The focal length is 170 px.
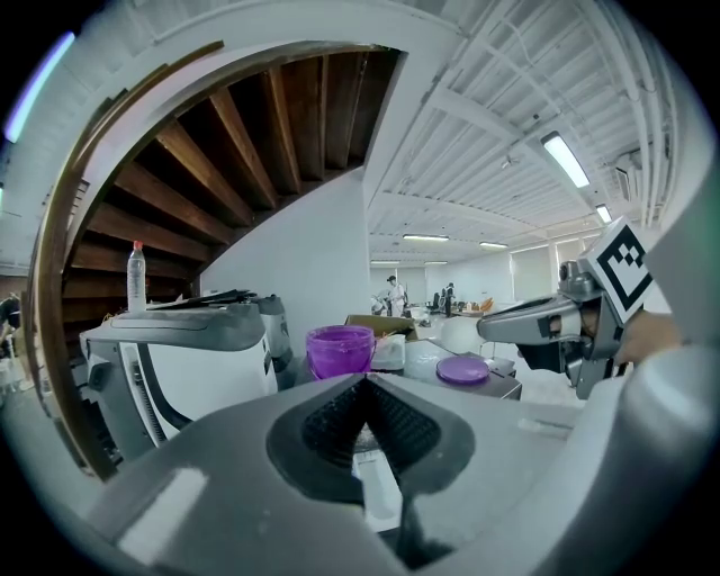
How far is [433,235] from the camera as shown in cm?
361.3

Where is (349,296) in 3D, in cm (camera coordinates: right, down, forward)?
(-11.2, 6.5, 165.0)

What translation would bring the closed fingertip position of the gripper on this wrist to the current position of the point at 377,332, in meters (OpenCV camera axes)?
(0.113, 0.258, 1.103)

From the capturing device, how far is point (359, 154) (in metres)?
1.474

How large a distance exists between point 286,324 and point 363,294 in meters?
0.788

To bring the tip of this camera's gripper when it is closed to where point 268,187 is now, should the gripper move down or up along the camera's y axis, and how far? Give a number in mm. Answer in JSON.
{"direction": "up", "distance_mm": 872}

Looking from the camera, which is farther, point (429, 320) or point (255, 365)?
point (429, 320)

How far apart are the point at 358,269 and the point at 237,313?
1.294 metres

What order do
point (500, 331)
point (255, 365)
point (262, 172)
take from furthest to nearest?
point (262, 172) > point (255, 365) > point (500, 331)

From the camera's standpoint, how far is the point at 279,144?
32.49 inches

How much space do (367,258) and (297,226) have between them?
0.746 m

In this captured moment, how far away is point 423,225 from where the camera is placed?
11.264ft

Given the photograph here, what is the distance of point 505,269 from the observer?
4313 millimetres

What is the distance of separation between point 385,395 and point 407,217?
135.59 inches

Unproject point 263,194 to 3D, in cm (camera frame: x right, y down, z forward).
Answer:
(-76.2, -75.4, 112.7)

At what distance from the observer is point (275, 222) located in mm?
1437

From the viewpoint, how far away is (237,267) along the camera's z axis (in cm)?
137.1

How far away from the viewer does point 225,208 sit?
0.978 metres

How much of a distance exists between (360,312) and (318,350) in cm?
135.2

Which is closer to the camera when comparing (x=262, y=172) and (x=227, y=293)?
(x=227, y=293)

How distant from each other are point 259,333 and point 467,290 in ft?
19.082

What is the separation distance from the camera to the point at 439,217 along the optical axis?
3.026 metres

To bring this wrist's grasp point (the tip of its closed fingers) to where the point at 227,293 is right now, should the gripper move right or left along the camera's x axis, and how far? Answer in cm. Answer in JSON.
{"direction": "left", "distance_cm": 45.9}

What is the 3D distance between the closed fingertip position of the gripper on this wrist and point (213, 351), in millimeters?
438

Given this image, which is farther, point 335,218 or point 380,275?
point 380,275

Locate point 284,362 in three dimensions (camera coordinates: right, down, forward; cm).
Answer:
(-54.6, 52.1, 109.7)

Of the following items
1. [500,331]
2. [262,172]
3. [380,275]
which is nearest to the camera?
[500,331]
